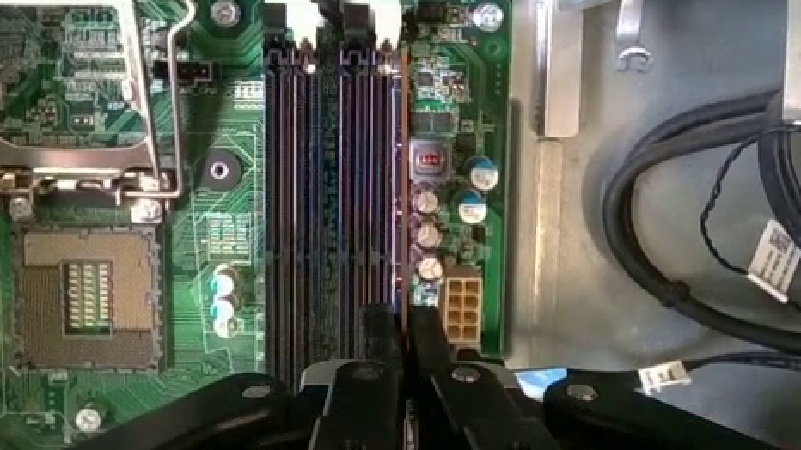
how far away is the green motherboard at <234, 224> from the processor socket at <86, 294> 4.7 cm
